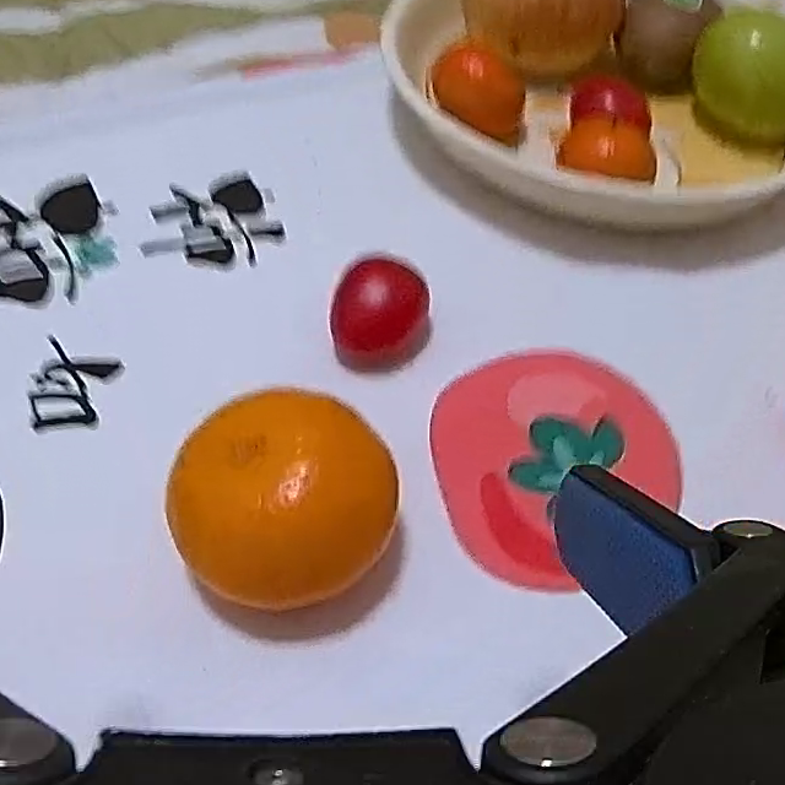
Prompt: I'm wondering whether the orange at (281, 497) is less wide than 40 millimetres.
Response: No.

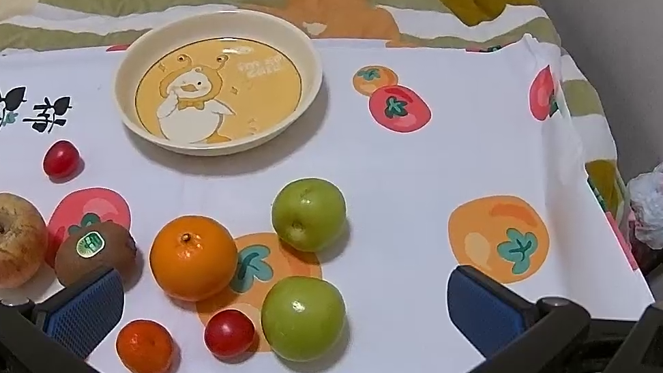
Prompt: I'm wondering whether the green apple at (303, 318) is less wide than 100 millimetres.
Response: Yes.

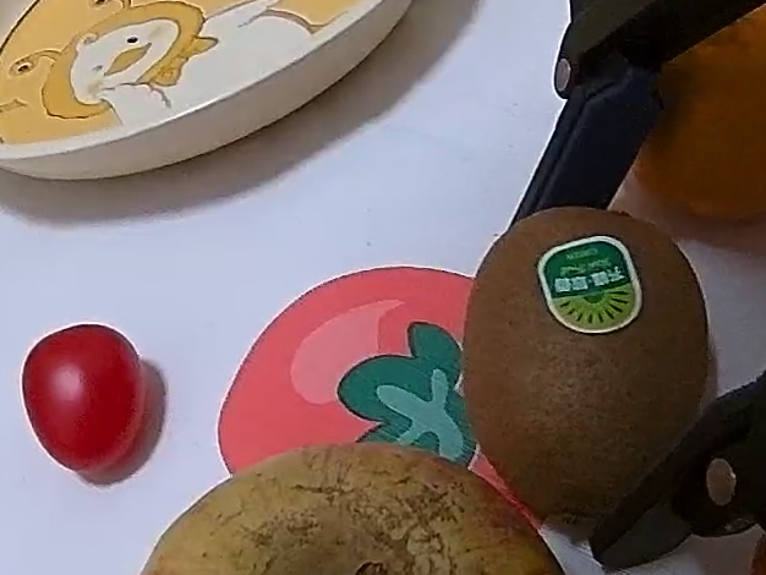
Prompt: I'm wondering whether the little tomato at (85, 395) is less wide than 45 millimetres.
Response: Yes.

